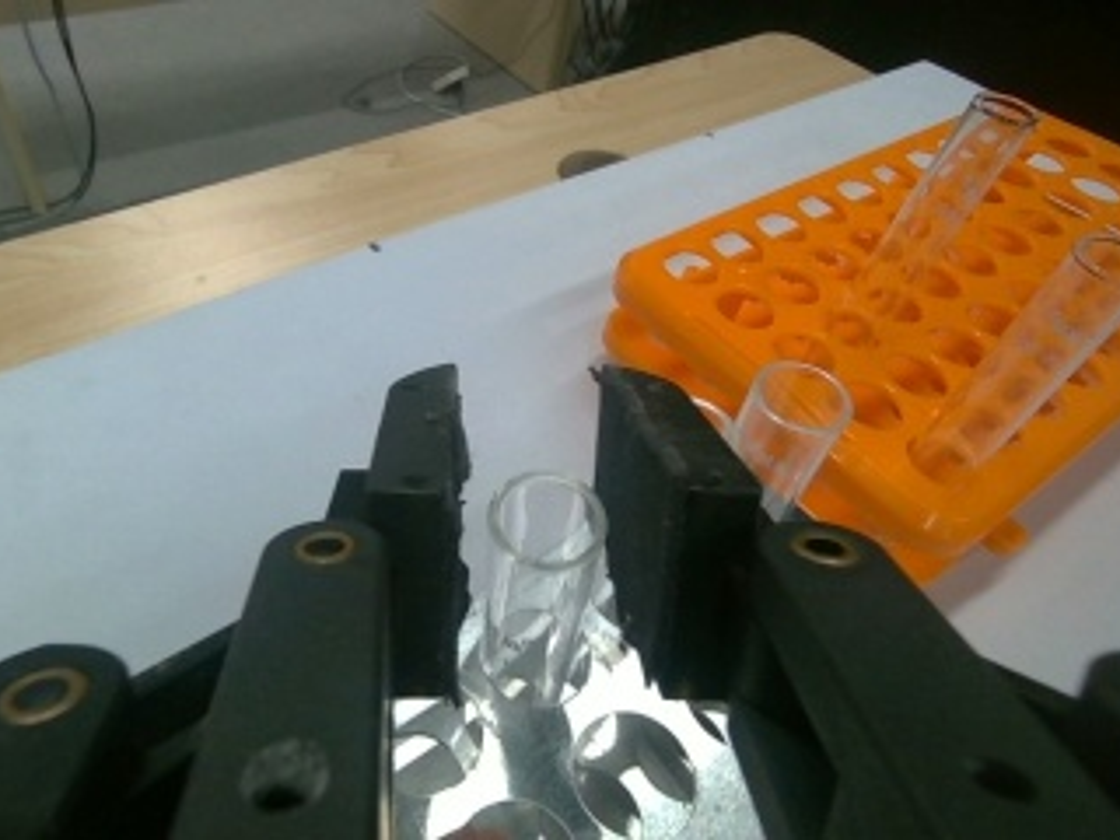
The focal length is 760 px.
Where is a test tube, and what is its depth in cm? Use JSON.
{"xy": [1104, 281], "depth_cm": 14.0}
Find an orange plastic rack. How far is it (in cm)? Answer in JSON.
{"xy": [733, 288], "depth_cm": 23.2}
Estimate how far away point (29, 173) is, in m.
1.416
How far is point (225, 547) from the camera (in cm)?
21.7
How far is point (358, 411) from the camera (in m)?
0.255
